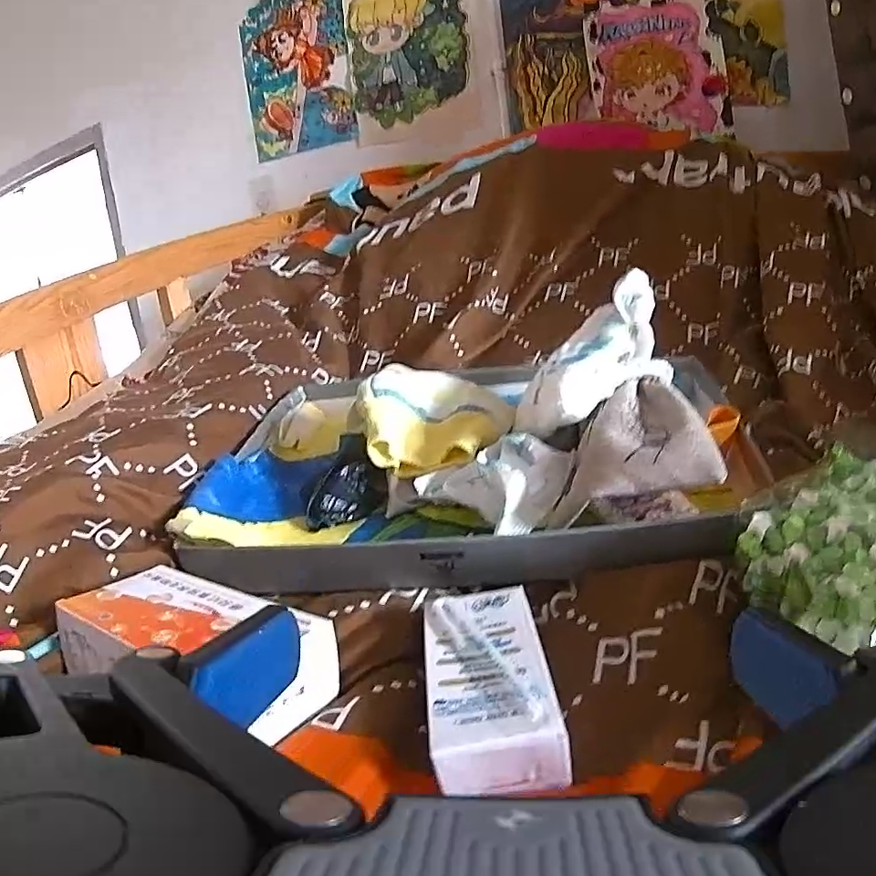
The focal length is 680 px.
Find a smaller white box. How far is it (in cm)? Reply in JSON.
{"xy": [495, 718], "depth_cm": 25.1}
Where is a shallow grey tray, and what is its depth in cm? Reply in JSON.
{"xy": [453, 562], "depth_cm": 35.6}
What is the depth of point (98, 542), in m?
0.353
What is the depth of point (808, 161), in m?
1.032
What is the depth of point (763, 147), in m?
1.088
